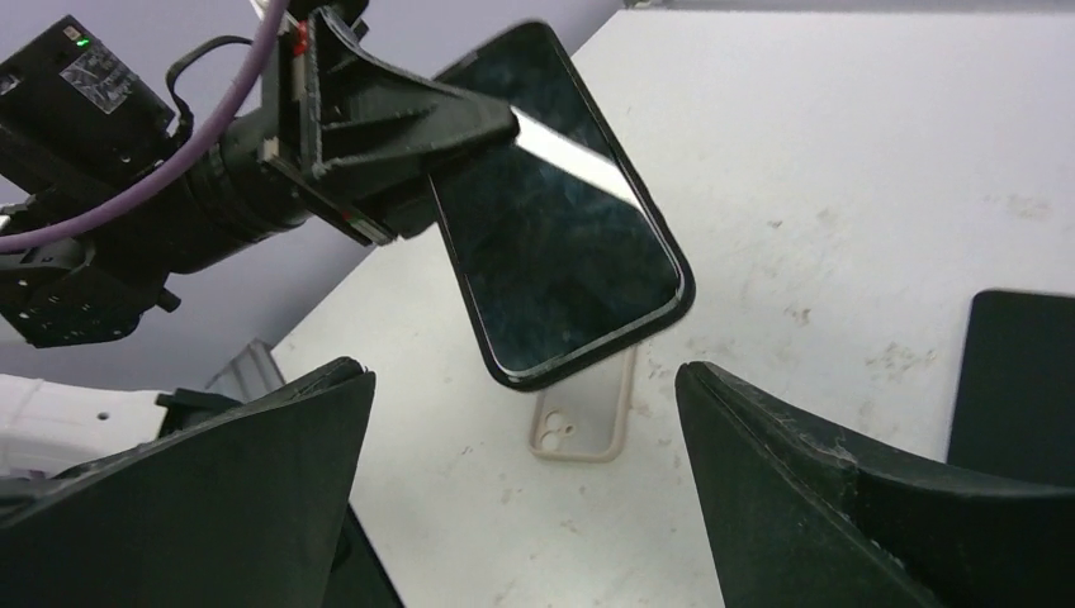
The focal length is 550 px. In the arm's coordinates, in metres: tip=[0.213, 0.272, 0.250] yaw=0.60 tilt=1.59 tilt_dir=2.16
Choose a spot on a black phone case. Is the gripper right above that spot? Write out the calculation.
Black phone case: at (539, 380)
Where the gripper would land: (731, 588)
Offset right in the image ≈ -0.008 m
Offset up in the image ≈ 0.014 m
Image right, in the arm's axes = (cos(yaw), sin(yaw)) = (cos(0.60), sin(0.60)) = (0.825, 0.565)
Image up, in the arm's axes = (-sin(yaw), cos(yaw)) = (-0.565, 0.825)
Move = offset right × image right + offset up × image up = -0.008 × (0.825, 0.565) + 0.014 × (-0.565, 0.825) = (-0.015, 0.007) m
Target = tip + move = (0.213, 0.272) + (-0.015, 0.007) = (0.198, 0.279) m
Length of the move = √((-0.015)² + 0.007²) = 0.017 m
Lined up (within 0.02 m)? 0.017 < 0.02, so yes
